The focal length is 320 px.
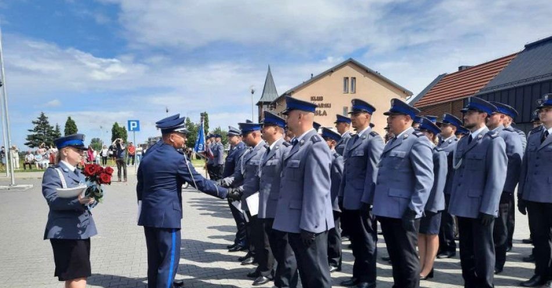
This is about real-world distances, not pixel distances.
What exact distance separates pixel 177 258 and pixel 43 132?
250 ft

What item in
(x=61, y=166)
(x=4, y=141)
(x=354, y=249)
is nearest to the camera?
(x=61, y=166)

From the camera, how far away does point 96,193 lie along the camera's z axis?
319 cm

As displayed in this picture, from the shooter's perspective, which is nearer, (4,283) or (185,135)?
(185,135)

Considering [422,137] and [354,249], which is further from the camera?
[354,249]

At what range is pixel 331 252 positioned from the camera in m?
4.98

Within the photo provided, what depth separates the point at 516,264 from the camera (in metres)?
5.07

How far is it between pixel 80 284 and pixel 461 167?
4.49 m

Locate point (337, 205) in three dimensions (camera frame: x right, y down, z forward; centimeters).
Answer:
(94, 94, 488)

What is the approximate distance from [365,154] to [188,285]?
3051 mm

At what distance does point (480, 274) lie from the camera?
355 cm

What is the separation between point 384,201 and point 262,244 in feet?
6.22

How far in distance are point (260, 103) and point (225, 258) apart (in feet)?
163

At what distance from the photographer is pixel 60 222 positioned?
3.19 meters

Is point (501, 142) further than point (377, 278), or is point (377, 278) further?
point (377, 278)

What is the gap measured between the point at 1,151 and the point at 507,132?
1345 inches

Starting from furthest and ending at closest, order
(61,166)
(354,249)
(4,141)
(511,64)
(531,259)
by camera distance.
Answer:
(511,64), (4,141), (531,259), (354,249), (61,166)

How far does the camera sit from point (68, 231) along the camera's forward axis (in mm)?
3178

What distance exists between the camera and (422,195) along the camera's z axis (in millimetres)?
3336

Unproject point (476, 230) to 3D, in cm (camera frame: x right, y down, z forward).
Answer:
(226, 98, 363)

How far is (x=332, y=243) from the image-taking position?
494 cm

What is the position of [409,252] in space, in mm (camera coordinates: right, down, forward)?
(1411, 1142, 3393)

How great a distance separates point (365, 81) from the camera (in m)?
39.9
